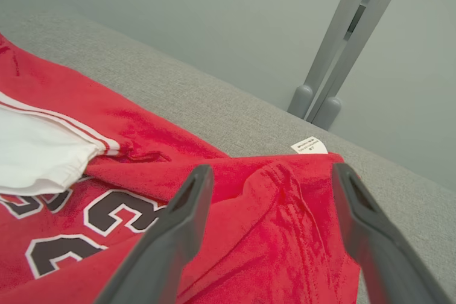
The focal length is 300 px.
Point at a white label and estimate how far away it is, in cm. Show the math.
Position in the image: (310, 145)
Endpoints: (292, 145), (324, 145)
Apparent size = 324 - 292 = 32 px
Actual size ≈ 2.8 cm
Distance from the camera = focal length · actual size / apparent size = 300 · 2.8 / 32 = 26.2 cm
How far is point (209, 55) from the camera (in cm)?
69.8
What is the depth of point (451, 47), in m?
0.52
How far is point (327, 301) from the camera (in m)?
0.19
